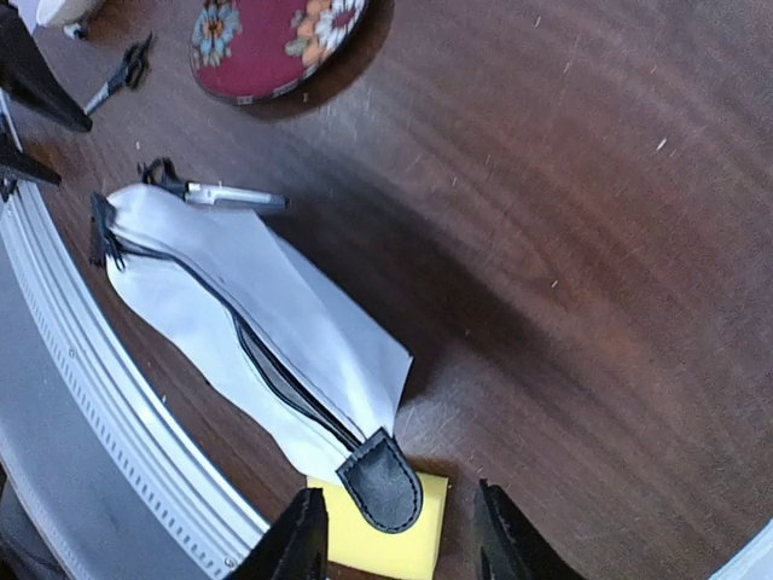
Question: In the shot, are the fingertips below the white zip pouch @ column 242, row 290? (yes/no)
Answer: yes

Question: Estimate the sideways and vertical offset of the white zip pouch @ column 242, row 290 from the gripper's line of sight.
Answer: left 2.5 inches and up 0.8 inches

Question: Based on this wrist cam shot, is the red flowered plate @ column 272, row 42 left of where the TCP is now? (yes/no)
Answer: yes

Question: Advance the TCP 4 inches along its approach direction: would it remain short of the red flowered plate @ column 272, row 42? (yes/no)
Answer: yes

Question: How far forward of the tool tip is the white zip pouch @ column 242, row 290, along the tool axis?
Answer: ~3.4 inches

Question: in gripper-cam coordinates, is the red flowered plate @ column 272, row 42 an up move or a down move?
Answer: up

